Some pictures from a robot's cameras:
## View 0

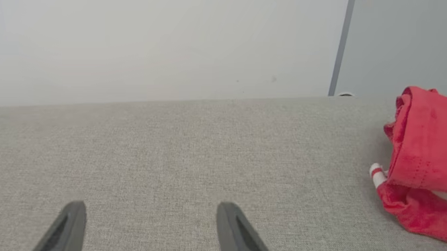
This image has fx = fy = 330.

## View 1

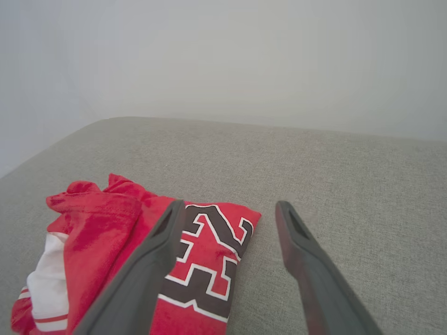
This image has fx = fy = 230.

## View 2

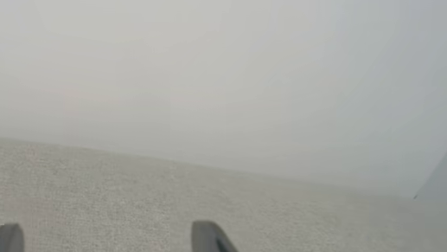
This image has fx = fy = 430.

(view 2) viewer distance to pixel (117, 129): 662 millimetres.
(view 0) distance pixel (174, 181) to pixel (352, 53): 558 millimetres.
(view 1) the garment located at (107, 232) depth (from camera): 193 millimetres.
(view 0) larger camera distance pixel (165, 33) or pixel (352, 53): Pixel (352, 53).
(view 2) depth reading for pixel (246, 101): 711 millimetres.
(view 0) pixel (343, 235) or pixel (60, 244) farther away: Pixel (343, 235).
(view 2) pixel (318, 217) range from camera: 444 millimetres.
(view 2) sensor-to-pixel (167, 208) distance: 383 millimetres.
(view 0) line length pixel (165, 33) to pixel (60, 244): 547 millimetres.
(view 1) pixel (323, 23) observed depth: 441 millimetres.
